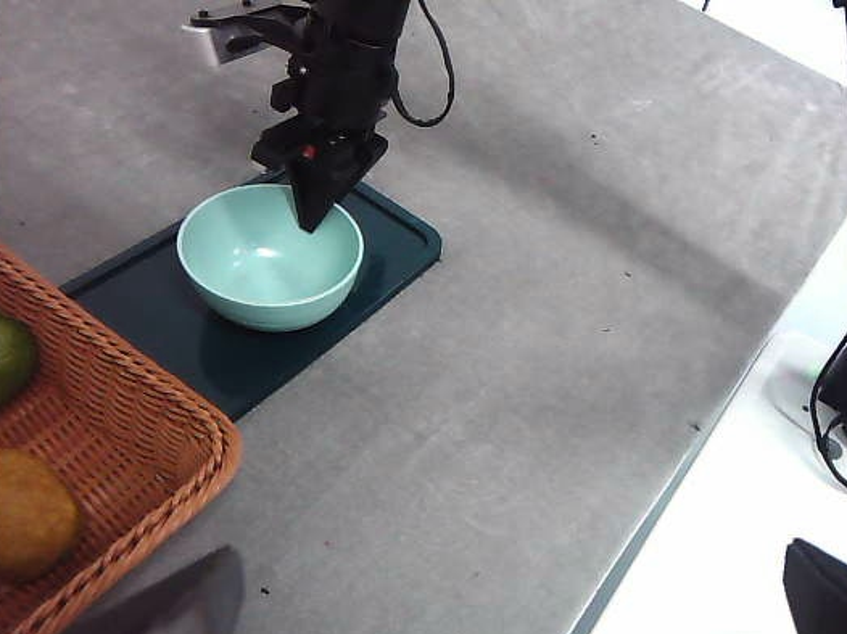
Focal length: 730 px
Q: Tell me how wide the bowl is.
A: ~4.8 in
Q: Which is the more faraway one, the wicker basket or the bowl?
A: the bowl
